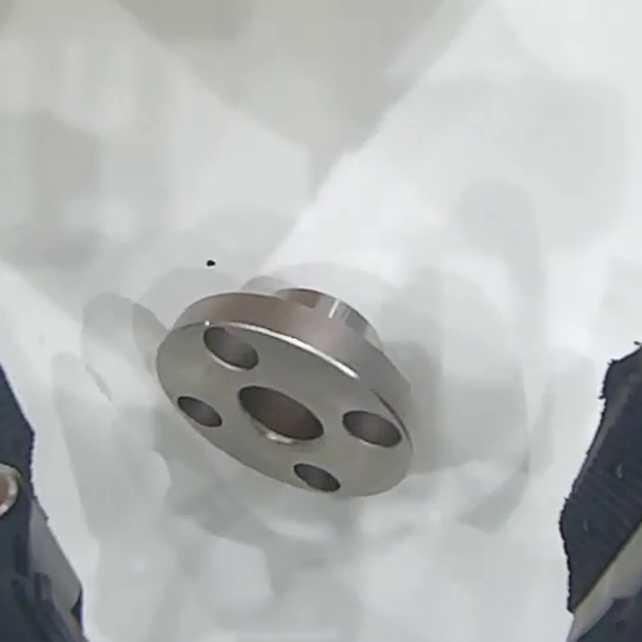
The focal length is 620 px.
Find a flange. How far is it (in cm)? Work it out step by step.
Location: (286, 411)
Edges: (178, 316), (411, 449)
Size in the image = sqrt((411 - 178)^2 + (449 - 316)^2) = 268 px
Physical size ≈ 5.4 cm
Depth = focal length * physical size / size in the image = 620 * 5.4 / 268 = 12.5 cm
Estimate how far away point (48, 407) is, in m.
0.158
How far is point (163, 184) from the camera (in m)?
0.155
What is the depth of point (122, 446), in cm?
15.8
